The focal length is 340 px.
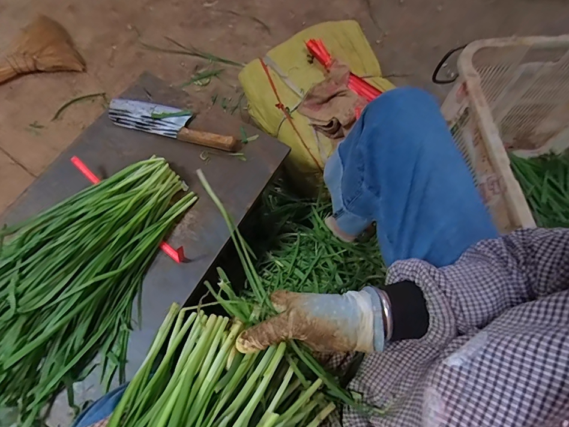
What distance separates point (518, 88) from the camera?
828 mm

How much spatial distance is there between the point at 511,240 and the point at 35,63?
123.1 centimetres

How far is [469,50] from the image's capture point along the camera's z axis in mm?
738

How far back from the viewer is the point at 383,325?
1.116ft

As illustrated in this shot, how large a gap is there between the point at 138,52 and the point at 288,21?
0.543m

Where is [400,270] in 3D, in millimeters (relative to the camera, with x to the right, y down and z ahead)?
(131, 64, 384)

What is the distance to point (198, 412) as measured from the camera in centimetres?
30.2

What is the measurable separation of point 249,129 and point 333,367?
470 millimetres

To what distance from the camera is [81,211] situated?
0.557 m

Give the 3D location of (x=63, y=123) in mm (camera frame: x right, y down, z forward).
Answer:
(-637, -261, 986)

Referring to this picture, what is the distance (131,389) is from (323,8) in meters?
1.357

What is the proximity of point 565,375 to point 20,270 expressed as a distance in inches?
26.37

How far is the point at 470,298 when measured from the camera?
0.353m

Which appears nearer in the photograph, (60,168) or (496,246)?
(496,246)

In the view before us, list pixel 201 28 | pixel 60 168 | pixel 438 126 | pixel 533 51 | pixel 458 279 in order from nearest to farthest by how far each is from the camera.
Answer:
pixel 458 279 < pixel 438 126 < pixel 60 168 < pixel 533 51 < pixel 201 28

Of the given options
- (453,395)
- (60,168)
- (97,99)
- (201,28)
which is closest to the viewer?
(453,395)

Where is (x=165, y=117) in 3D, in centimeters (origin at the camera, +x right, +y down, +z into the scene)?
(-23.6, -19.1, 67.8)

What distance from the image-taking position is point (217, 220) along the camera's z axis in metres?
0.622

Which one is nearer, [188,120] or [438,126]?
[438,126]

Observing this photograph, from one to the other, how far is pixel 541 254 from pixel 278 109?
27.98 inches

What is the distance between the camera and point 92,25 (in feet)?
3.520

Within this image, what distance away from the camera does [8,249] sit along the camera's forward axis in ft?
1.869

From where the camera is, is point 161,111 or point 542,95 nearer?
point 161,111
